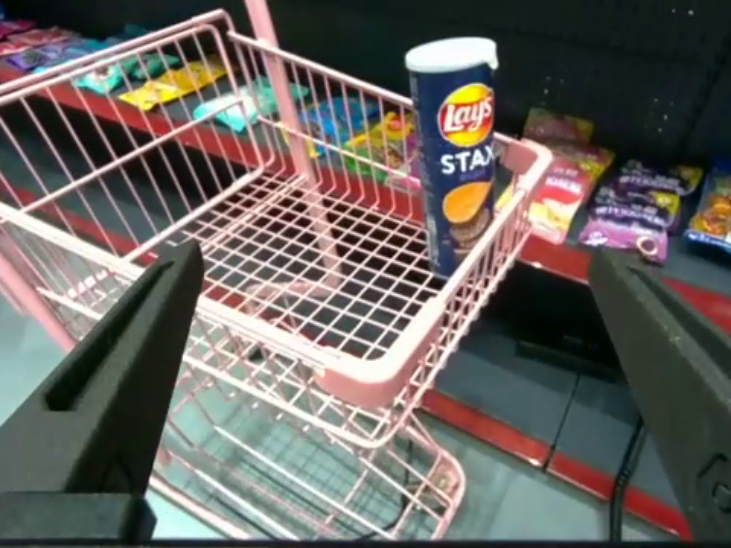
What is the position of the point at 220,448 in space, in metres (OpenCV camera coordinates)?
(-0.292, 0.353, 0.991)

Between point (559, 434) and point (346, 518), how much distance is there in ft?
1.401

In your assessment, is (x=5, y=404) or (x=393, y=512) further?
(x=5, y=404)

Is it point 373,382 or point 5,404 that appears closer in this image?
point 373,382

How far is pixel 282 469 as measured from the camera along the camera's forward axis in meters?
0.954

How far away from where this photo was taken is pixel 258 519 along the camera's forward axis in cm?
89.1

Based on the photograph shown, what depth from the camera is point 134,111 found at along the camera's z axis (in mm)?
1037

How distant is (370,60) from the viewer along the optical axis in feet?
3.258

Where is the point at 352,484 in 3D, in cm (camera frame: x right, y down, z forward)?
(-2.3, 40.8, 94.7)

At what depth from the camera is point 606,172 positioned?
804 millimetres

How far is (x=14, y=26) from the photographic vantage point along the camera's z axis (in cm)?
141.4

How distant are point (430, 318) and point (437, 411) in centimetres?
73.6

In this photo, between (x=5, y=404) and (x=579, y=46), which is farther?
(x=5, y=404)

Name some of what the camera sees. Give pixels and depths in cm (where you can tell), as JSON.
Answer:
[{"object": "cart basket", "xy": [256, 274]}, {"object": "chip can", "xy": [456, 152], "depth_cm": 40.4}]

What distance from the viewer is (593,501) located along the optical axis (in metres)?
0.916

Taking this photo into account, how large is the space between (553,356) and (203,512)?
2.418 feet

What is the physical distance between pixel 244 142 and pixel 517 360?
27.24 inches

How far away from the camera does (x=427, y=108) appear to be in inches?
15.31
